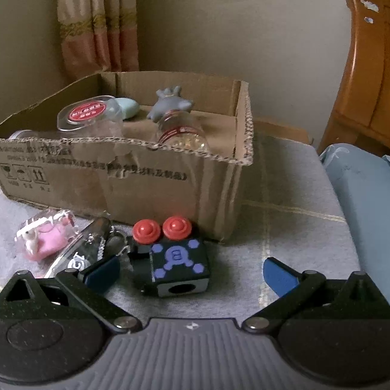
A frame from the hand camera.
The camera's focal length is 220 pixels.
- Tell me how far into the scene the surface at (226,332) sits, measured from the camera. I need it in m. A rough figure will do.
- 0.05 m
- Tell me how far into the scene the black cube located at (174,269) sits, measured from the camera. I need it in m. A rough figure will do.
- 0.12 m
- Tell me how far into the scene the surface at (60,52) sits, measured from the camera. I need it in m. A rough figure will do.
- 0.52 m
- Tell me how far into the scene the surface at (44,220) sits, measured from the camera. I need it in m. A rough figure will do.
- 0.14 m
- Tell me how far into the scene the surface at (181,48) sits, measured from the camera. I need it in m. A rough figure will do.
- 0.73 m
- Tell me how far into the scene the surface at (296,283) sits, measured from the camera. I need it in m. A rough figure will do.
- 0.09 m
